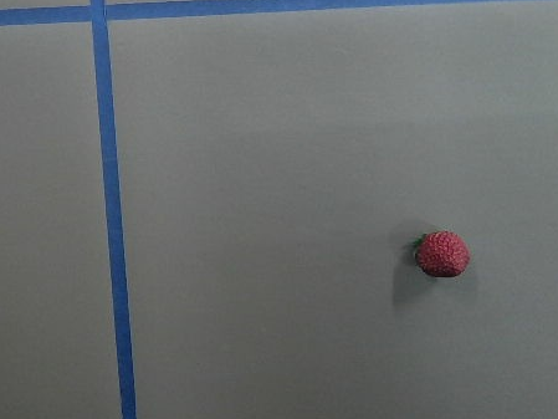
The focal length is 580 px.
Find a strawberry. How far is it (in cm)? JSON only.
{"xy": [440, 251], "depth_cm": 36.3}
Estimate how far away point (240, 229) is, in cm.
37.8
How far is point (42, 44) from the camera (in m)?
0.362
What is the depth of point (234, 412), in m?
0.383
